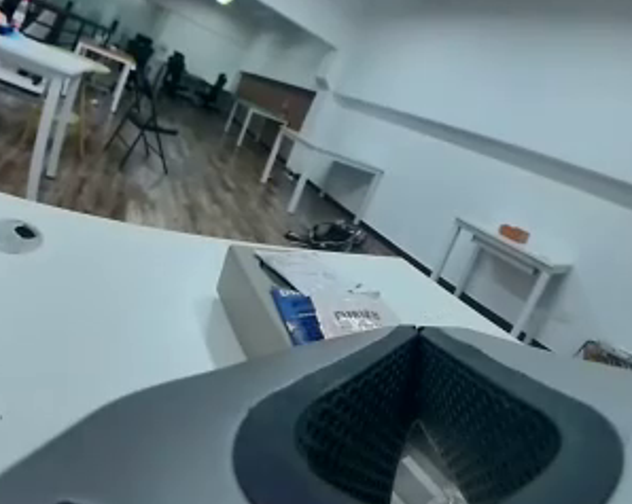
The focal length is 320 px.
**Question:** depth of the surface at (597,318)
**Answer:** 1.75 metres

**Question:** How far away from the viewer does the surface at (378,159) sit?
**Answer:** 3.62 metres

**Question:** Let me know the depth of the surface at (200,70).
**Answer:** 5.64 metres

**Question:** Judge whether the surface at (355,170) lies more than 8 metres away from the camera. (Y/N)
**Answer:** N

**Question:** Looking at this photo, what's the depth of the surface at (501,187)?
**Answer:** 2.37 metres

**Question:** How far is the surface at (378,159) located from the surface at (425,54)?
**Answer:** 1.38 metres

